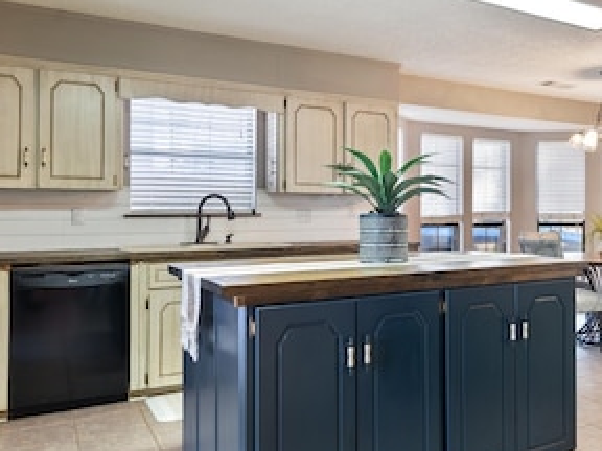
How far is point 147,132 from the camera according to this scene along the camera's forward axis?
4736 millimetres

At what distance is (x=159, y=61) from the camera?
4.61m

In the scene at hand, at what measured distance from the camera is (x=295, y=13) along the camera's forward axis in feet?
13.5

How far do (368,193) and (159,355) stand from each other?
2117mm

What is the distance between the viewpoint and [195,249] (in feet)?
14.0

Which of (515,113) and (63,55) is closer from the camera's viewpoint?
(63,55)

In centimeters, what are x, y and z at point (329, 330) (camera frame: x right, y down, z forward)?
(11, 36, 214)

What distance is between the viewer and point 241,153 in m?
4.99

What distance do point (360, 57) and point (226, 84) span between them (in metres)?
1.17

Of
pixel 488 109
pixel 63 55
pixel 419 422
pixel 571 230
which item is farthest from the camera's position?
pixel 571 230

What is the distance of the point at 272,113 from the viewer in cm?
491

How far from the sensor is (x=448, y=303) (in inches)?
91.9

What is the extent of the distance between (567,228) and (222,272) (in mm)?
6073

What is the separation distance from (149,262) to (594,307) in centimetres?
335

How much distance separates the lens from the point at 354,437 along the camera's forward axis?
2181mm

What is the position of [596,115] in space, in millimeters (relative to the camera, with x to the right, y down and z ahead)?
(3497, -1311, 6753)

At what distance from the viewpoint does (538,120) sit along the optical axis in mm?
6433

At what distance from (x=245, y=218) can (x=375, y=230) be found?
241 cm

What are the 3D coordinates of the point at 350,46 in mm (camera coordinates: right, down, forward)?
(410, -1408, 4870)

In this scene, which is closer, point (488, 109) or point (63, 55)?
point (63, 55)

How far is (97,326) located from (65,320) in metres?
0.17

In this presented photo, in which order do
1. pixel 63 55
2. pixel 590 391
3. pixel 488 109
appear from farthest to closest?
pixel 488 109 > pixel 63 55 > pixel 590 391
